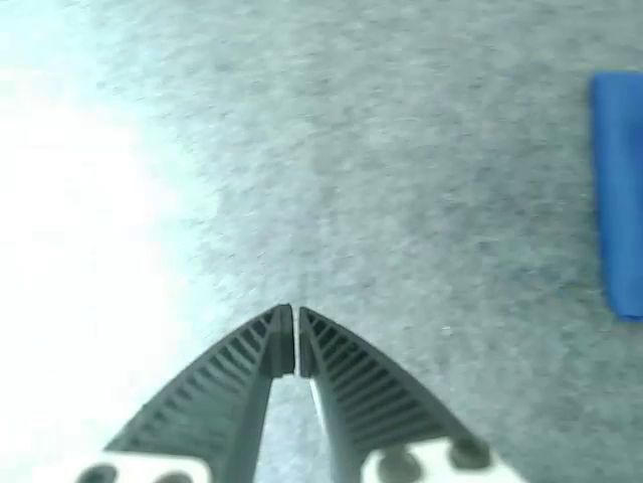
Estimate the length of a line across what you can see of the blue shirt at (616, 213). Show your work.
True size ≈ 14.4 cm
Opposite edges: (616, 71), (616, 315)
Size in pixels = 315 - 71 = 244 px
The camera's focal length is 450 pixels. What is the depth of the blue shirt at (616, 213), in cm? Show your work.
Distance from the camera = focal length * true size / size in pixels = 450 * 14.4 / 244 = 26.6 cm
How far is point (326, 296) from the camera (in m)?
0.299
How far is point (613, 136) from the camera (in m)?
0.272
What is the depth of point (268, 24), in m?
0.329
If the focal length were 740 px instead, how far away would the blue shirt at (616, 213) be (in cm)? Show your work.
Distance from the camera = focal length * true size / size in pixels = 740 * 14.4 / 244 = 43.7 cm
